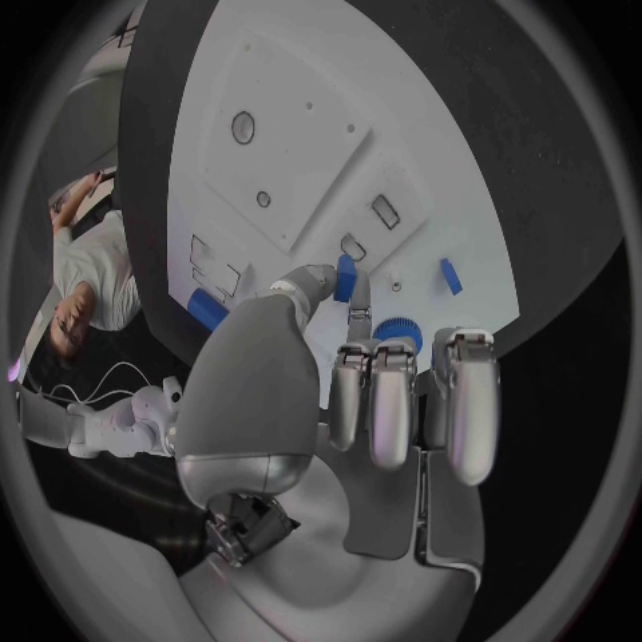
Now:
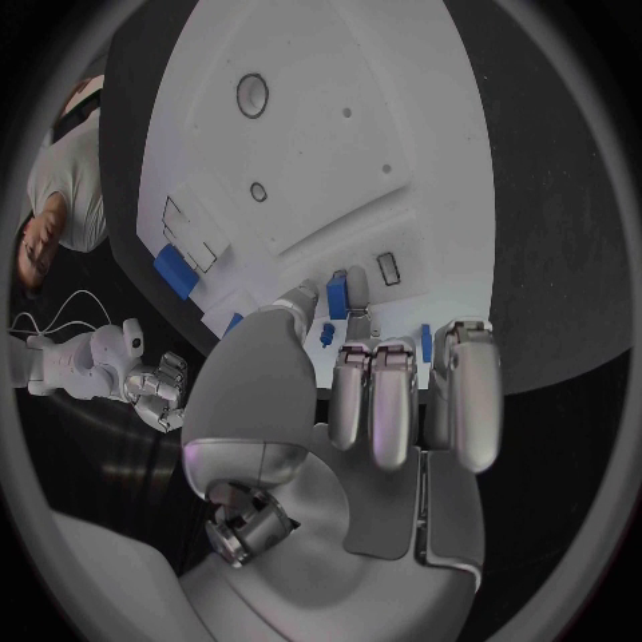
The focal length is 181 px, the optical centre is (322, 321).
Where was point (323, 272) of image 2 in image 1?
[332, 246]
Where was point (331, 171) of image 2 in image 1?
[312, 153]
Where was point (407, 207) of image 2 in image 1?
[380, 152]
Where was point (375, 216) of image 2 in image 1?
[358, 173]
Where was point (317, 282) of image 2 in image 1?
[327, 263]
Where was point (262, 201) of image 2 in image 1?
[268, 205]
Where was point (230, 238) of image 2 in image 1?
[249, 256]
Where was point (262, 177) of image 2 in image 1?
[264, 185]
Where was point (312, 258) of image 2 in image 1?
[319, 237]
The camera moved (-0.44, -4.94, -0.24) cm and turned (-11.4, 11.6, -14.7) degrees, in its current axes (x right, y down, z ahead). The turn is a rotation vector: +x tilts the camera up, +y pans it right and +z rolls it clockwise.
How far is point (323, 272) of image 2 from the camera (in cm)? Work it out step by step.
Same point in image 1: (332, 246)
Lens distortion: too large to triangulate
Depth ≈ 14.0 cm
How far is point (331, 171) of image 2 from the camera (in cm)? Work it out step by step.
Same point in image 1: (312, 153)
Lens distortion: too large to triangulate
Depth ≈ 8.9 cm
